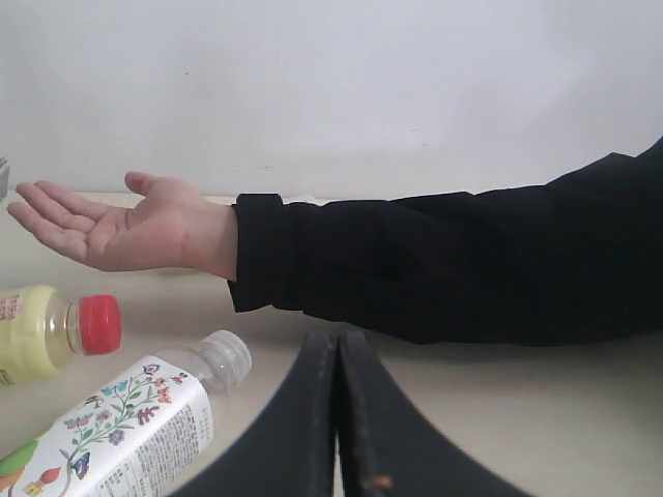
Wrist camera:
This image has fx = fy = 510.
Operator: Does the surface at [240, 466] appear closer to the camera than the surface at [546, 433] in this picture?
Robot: yes
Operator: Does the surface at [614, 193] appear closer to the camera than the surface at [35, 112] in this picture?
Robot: yes
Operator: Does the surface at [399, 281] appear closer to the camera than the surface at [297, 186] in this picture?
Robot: yes
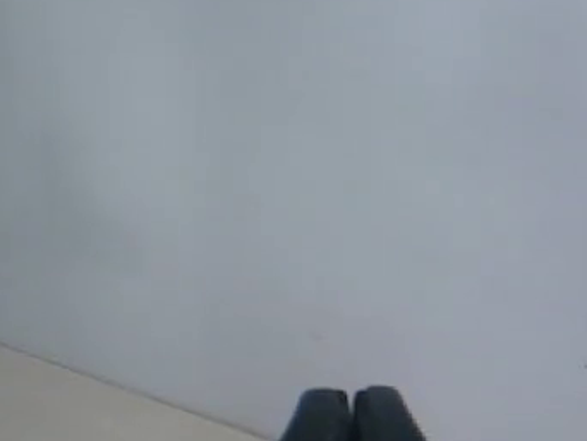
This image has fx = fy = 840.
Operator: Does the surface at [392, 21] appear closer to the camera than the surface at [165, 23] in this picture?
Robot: yes
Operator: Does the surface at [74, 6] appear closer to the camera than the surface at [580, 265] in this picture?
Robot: no
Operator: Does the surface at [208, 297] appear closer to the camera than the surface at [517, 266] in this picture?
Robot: no
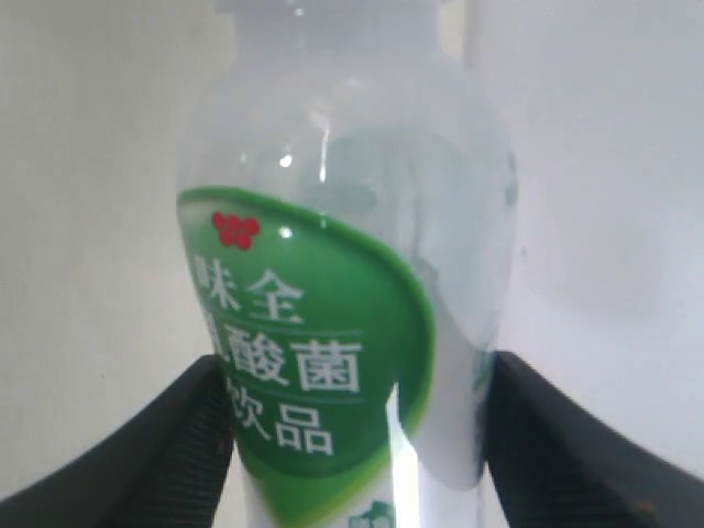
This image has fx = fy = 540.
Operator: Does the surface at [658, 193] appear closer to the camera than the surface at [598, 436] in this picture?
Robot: no
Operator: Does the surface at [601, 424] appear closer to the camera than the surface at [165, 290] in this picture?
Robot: yes
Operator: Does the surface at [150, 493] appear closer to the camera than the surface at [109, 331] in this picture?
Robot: yes
